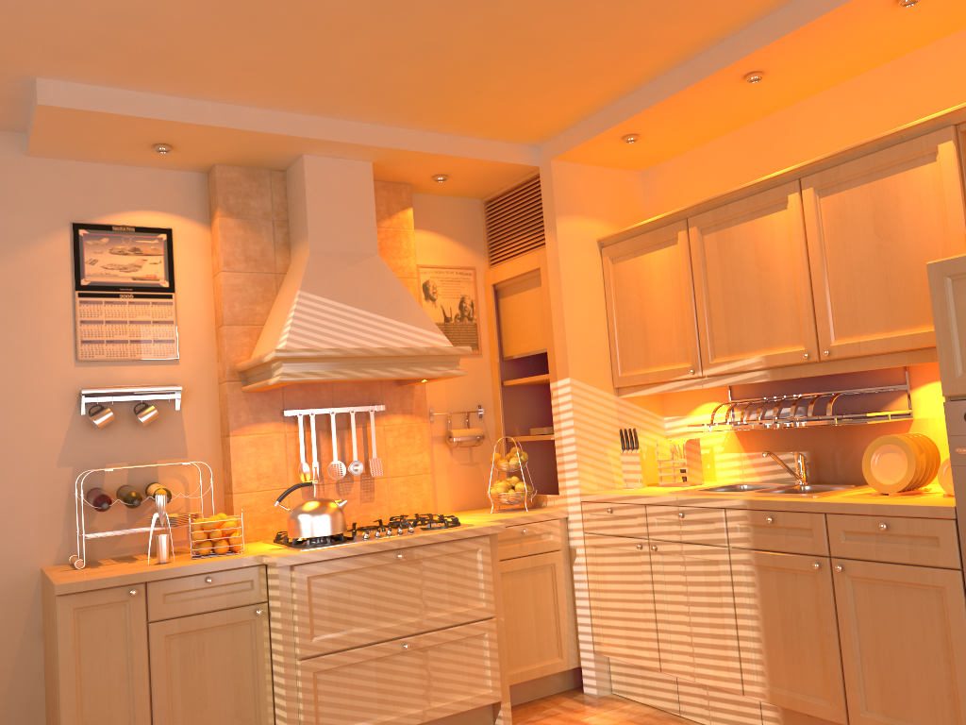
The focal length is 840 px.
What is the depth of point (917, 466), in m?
2.93
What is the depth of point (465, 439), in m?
4.39
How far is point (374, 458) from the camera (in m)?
4.02
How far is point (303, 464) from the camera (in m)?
3.83
